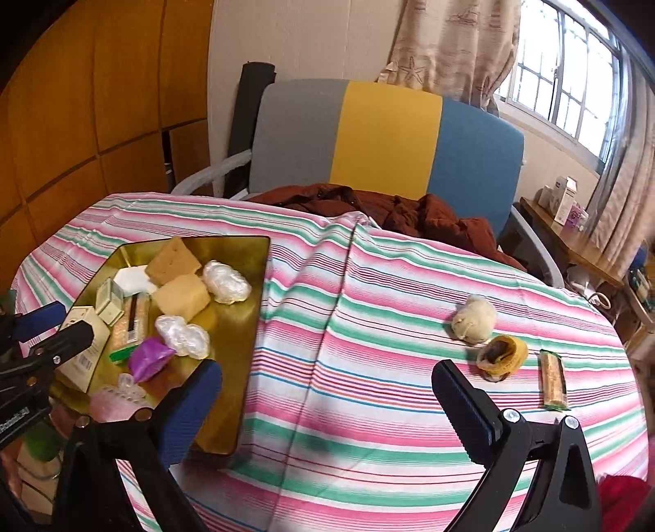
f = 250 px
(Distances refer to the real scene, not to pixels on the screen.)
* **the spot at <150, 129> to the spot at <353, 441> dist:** 1370 millimeters
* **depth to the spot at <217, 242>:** 333 millimeters
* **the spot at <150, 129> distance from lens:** 798 millimeters
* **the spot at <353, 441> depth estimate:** 197 millimeters
